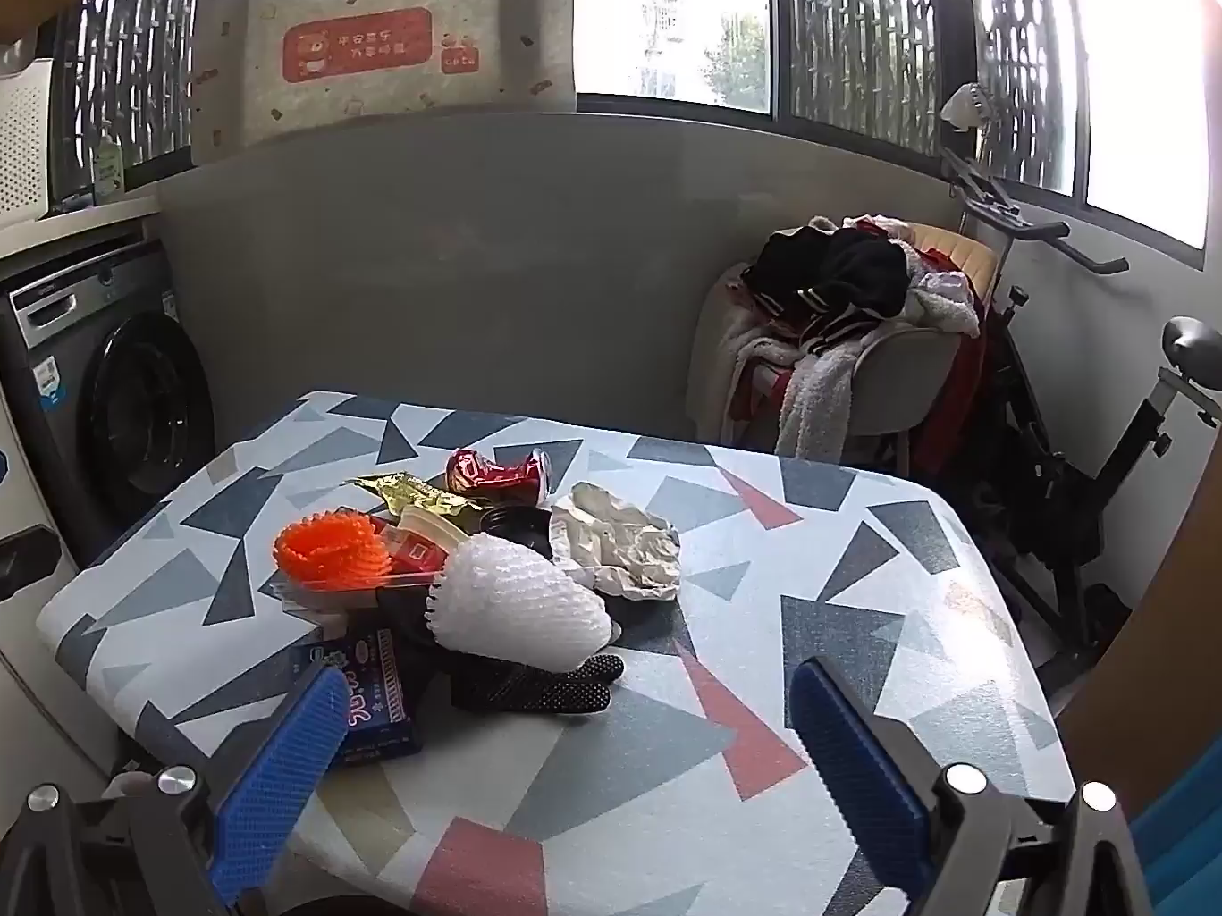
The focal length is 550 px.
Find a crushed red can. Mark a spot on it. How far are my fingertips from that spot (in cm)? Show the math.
Where the fingertips would meet: at (576, 665), depth ≈ 12.9 cm
Crushed red can: at (474, 474), depth ≈ 52.6 cm
Ahead = object depth - fingertip depth = 52.6 - 12.9 = 39.7 cm
Right of the fingertips ≈ -9.5 cm
Down from the fingertips ≈ -7.4 cm
Distance = sqrt(ahead^2 + right^2 + down^2) = sqrt(39.7^2 + (-9.5)^2 + (-7.4)^2) = 41.5 cm
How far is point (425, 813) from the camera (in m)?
0.287
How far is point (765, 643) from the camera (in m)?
0.401
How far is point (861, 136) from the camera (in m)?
1.224
